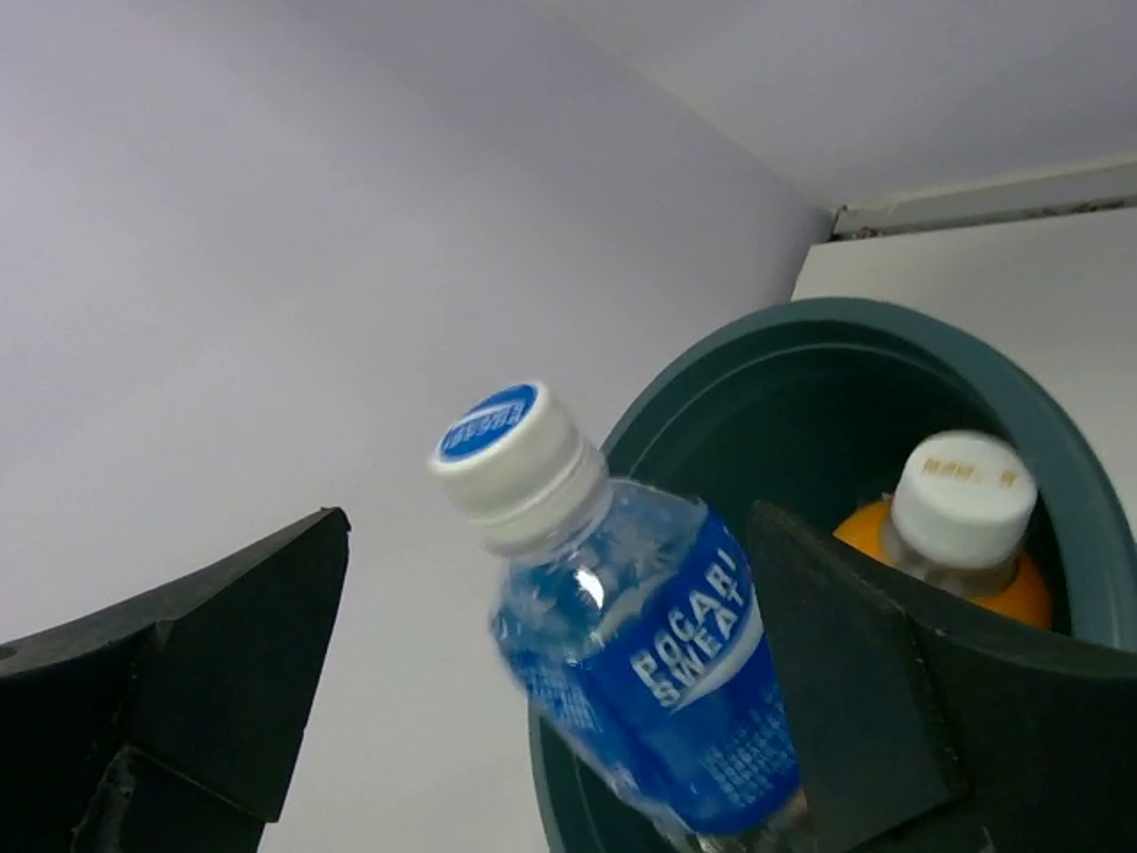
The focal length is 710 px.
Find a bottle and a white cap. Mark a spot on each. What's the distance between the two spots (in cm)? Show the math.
Bottle: at (949, 528), depth: about 16.4 cm
White cap: at (965, 496), depth: about 16.5 cm
Gap across the image: about 0.9 cm
Depth gap = 16.5 - 16.4 = 0.1 cm
Total distance = sqrt(gap across the image^2 + depth gap^2) = sqrt(0.9^2 + 0.1^2) = 0.9 cm
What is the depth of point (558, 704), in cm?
18.6
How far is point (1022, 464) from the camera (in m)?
0.167
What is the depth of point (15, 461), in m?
0.402
